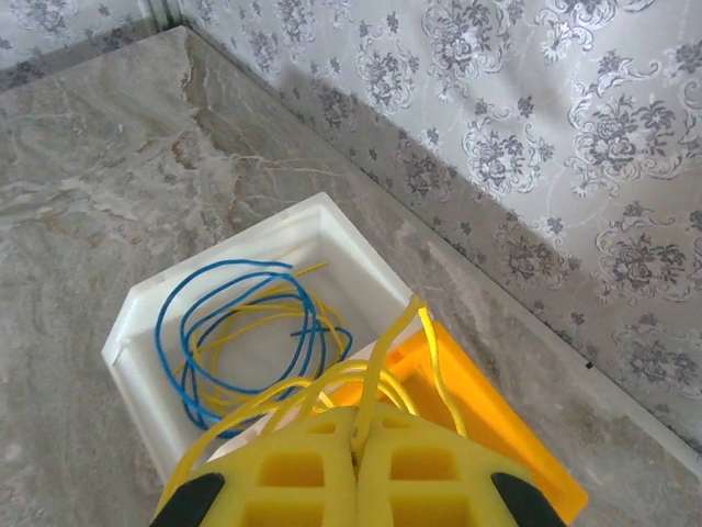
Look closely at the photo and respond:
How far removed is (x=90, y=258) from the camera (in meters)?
0.355

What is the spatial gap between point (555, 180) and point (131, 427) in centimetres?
33.2

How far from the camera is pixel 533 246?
1.086ft

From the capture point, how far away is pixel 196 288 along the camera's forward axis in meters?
0.279

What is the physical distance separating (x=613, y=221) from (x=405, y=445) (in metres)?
0.257

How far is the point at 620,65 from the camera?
21.6 centimetres

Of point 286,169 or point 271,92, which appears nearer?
point 286,169

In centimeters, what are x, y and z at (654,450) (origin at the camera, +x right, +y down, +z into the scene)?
(21.7, 13.4, 30.5)

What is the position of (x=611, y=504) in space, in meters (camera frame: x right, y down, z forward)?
(0.174, 0.162, 0.285)

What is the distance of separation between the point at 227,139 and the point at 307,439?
410 millimetres

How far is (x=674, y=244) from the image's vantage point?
0.813 ft

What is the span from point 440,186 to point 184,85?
1.021 feet

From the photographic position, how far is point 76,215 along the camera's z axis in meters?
0.376

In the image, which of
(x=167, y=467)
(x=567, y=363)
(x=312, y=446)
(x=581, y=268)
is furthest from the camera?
(x=567, y=363)

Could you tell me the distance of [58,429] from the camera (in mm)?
287

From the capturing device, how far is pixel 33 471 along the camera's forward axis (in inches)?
10.76

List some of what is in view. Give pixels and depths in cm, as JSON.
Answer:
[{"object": "yellow bin", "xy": [516, 440], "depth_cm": 23.2}, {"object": "white bin", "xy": [319, 214], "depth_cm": 30.2}]

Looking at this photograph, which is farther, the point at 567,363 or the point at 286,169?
the point at 286,169
